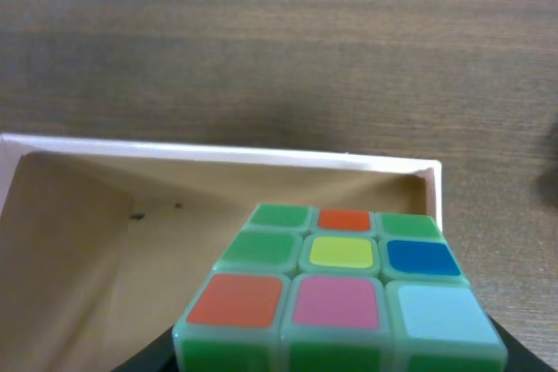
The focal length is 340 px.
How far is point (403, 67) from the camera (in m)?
0.268
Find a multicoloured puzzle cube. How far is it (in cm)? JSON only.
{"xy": [342, 284], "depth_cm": 7.4}
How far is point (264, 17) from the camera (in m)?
0.284
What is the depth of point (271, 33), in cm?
28.0
